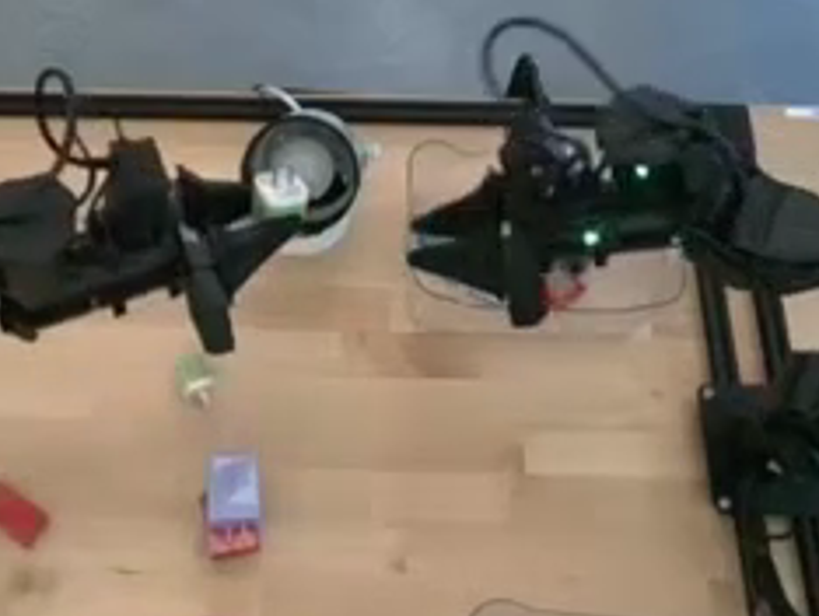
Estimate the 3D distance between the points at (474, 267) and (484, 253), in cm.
1.5
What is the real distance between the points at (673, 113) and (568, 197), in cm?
9.6
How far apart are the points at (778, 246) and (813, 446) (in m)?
0.26
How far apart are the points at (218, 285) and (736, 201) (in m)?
0.37
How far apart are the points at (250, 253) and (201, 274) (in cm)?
6.3
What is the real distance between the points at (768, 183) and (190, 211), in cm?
40.7
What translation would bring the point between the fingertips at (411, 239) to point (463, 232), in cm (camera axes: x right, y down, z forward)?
4.5, -0.7, 2.1
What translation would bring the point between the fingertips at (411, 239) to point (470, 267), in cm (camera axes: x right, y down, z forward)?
3.9, 2.3, -4.1
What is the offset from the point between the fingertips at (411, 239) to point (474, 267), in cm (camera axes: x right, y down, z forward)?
4.1, 2.3, -4.1
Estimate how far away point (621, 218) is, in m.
0.80
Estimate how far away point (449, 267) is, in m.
0.84
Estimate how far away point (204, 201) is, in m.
0.80
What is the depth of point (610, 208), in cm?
80.5
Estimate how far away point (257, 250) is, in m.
0.78
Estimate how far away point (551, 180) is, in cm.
77.8
